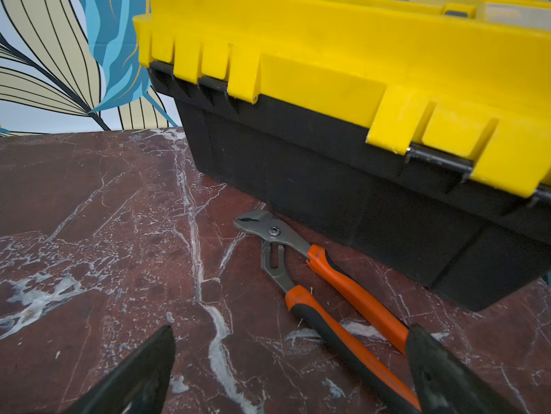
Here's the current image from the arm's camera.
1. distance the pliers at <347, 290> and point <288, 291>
About 1.9 in
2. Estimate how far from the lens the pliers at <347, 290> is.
About 7.5 in
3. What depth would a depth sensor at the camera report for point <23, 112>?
About 15.2 in
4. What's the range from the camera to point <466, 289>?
About 6.9 in
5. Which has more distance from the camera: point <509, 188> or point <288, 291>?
Point <288, 291>
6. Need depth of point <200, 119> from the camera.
About 9.1 in
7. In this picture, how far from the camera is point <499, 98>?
About 3.8 in
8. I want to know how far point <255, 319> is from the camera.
About 7.6 in
